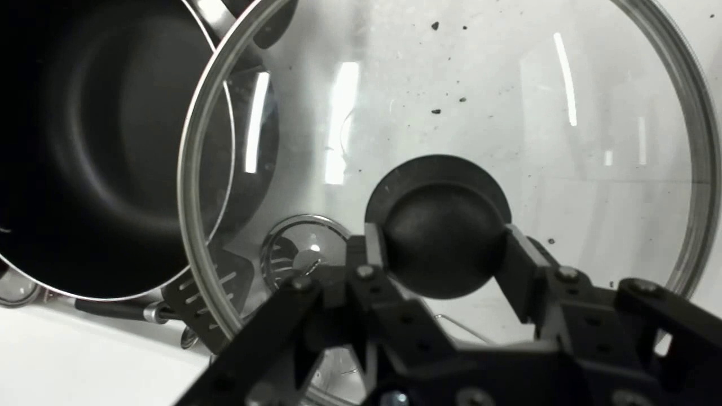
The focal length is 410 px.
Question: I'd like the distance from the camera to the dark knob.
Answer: The depth is 15.5 centimeters.

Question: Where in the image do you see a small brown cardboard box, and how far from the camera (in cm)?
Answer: This photo doesn't show any small brown cardboard box.

